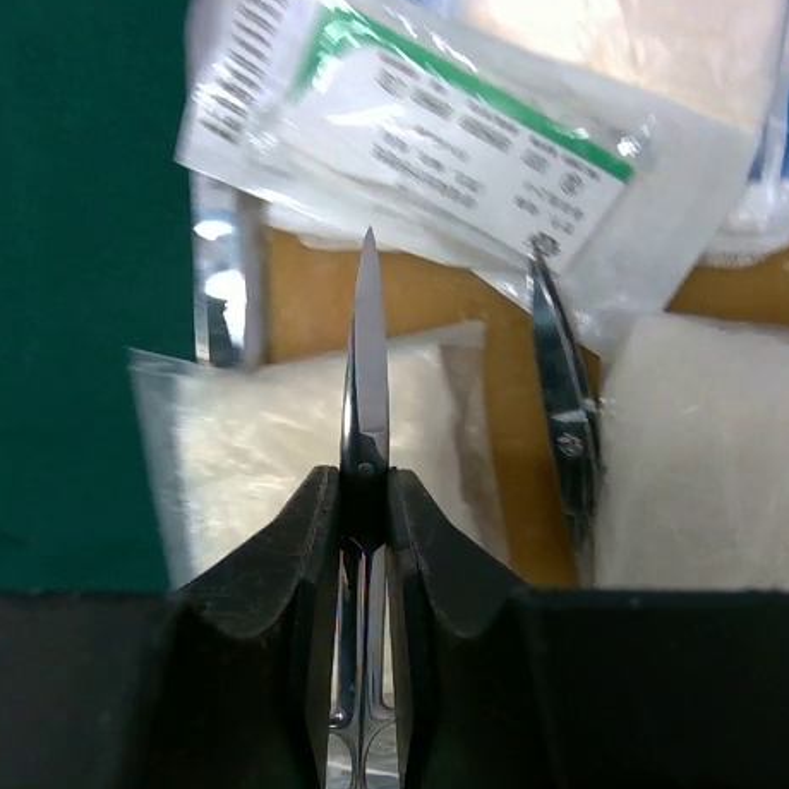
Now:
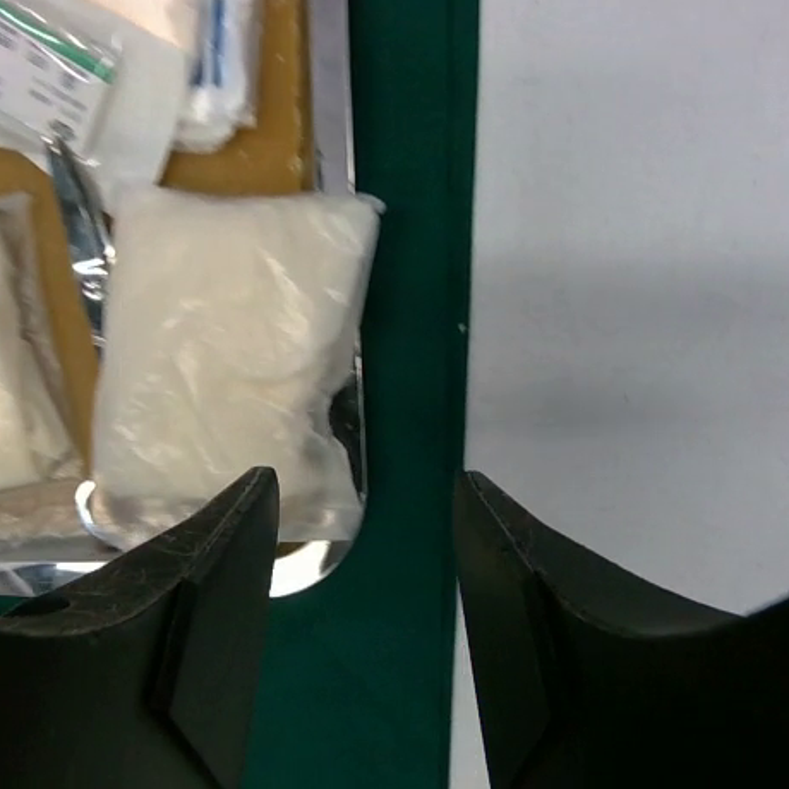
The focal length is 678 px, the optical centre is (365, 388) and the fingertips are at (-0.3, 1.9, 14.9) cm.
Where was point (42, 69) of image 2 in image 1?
[539, 172]
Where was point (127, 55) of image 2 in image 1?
[661, 147]
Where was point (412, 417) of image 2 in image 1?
out of view
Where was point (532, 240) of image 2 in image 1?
out of view
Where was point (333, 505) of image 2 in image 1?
out of view
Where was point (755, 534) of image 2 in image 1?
out of view
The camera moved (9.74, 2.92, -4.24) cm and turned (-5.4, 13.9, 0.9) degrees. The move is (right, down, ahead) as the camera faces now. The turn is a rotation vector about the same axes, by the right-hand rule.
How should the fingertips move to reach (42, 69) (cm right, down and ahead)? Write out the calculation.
Same point in image 1: (539, 172)
Lens distortion: small
With the camera's turn undone = (539, 172) rotated by (5.4, -13.9, -0.9) degrees = (370, 106)
Parallax in x = 370 - 42 = 328 px
Pixels from centre = 370 - 365 = 5 px
Depth = (focal length * move right - pixels from centre * move ahead) / parallax = (678 * 9.74 - 5 * (-4.24)) / 328 = (6603.72 - (-21.2)) / 328 = 6624.92 / 328 = 20.2 cm
Right of the camera: about -9.8 cm
Down from the camera: about -9.7 cm
Offset = (right, down, depth) - fingertips = (-9.8, -9.7, 20.2) - (-0.3, 1.9, 14.9) = (-9.5, -11.6, 5.3) cm
Between the fingers? no
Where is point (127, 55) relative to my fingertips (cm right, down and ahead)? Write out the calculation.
Same point in image 1: (661, 147)
Lens distortion: small
With the camera's turn undone = (661, 147) rotated by (5.4, -13.9, -0.9) degrees = (484, 89)
Parallax in x = 484 - 127 = 357 px
Pixels from centre = 484 - 365 = 119 px
Depth = (focal length * move right - pixels from centre * move ahead) / parallax = (678 * 9.74 - 119 * (-4.24)) / 357 = (6603.72 - (-504.56)) / 357 = 7108.28 / 357 = 19.9 cm
Right of the camera: about -7.1 cm
Down from the camera: about -9.9 cm
Offset = (right, down, depth) - fingertips = (-7.1, -9.9, 19.9) - (-0.3, 1.9, 14.9) = (-6.8, -11.8, 5.0) cm
Between the fingers? no
